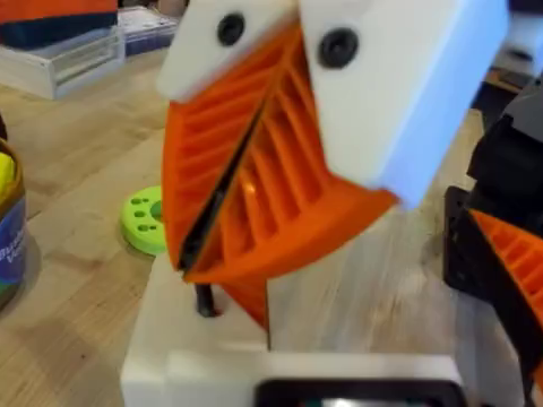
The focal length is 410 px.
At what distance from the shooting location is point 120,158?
475 mm

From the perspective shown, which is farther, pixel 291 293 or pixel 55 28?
pixel 55 28

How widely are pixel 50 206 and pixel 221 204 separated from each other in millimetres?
322

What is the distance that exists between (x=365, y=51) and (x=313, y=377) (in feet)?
0.253

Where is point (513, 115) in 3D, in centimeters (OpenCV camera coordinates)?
(23.3, -8.5, 40.2)

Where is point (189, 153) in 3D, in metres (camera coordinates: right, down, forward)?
(-0.029, -0.018, 0.148)

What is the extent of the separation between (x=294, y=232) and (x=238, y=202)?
0.023 meters

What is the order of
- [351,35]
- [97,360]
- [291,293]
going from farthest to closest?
1. [291,293]
2. [97,360]
3. [351,35]

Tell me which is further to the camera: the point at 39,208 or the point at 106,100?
the point at 106,100

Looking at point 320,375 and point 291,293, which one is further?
point 291,293

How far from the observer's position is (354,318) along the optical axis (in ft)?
1.181

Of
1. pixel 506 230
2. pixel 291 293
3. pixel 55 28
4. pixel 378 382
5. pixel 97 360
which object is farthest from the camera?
pixel 55 28

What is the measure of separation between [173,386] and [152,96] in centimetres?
58.4

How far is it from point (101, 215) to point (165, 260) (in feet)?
0.935

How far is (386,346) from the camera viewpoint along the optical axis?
343 mm

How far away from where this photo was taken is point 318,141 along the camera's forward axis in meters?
0.117

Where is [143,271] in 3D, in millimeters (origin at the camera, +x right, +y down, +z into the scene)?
(-110, 59, 350)

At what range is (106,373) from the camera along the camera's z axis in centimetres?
27.5

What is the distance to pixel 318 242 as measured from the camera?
0.116 meters

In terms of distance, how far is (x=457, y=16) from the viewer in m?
0.094

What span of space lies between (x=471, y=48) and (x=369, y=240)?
1.198ft

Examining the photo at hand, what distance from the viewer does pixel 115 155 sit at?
1.571ft

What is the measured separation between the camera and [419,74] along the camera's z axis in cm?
9.6
